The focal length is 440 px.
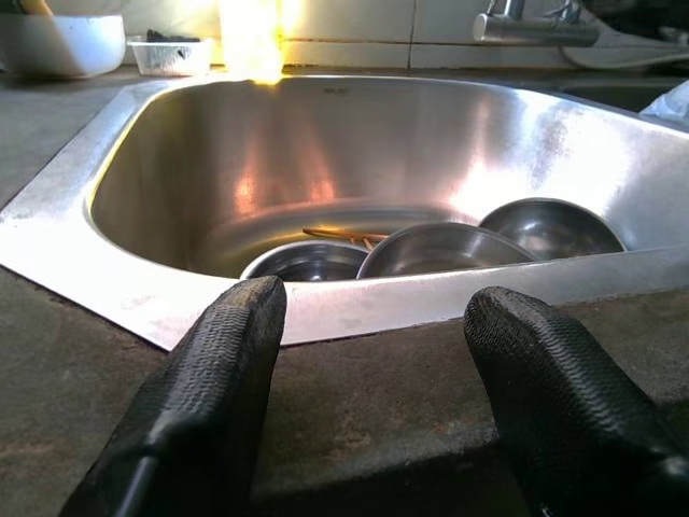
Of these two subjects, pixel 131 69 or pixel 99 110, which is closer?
pixel 99 110

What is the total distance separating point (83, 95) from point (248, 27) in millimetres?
204

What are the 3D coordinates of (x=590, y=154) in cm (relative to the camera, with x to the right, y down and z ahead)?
(25.2, -10.9, 45.6)

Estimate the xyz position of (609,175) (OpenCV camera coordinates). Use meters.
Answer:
(0.261, -0.085, 0.438)

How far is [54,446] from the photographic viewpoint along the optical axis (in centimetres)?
8.1

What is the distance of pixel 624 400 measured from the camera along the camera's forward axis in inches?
2.38

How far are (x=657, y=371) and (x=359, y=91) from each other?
52.2cm

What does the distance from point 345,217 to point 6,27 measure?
1.329 feet

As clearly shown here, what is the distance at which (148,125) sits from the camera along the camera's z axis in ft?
1.164

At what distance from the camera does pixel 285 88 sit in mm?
537

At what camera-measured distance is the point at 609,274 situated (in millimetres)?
146

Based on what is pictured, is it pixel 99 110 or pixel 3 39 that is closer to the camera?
pixel 99 110

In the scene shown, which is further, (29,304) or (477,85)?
(477,85)

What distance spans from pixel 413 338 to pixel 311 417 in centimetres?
3.5

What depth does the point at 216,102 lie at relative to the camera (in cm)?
48.6

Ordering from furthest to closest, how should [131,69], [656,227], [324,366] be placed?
1. [131,69]
2. [656,227]
3. [324,366]

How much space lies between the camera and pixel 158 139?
14.88 inches

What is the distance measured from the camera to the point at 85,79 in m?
0.451

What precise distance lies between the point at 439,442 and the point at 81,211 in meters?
0.163

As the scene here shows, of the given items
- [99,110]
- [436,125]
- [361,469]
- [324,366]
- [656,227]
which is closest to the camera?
[361,469]

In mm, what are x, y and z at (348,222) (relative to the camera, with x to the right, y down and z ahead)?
(-2, -51, 612)

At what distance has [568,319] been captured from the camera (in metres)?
0.079

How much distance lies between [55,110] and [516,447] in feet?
1.275
